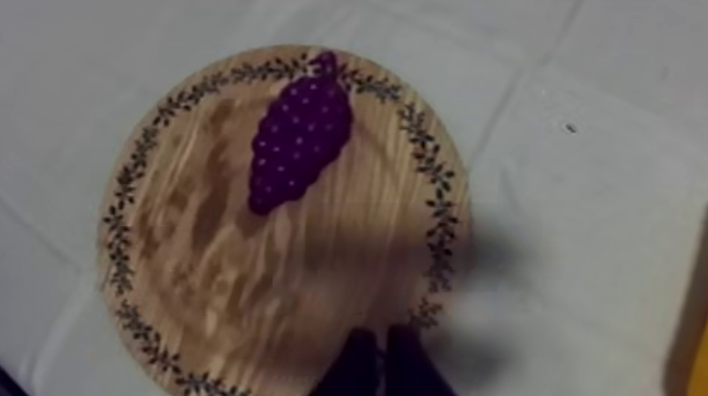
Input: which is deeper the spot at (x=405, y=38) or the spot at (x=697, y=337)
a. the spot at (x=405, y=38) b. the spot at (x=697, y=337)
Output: a.
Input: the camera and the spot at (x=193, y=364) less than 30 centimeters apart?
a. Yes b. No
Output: b.
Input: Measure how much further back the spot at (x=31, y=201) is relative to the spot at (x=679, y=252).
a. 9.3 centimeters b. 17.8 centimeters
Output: a.
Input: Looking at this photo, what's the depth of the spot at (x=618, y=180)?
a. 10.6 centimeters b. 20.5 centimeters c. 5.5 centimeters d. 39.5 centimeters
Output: d.
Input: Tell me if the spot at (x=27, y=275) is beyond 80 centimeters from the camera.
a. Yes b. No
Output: b.
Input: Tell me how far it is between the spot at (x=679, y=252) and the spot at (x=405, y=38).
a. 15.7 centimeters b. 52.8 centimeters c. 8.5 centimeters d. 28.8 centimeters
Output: d.
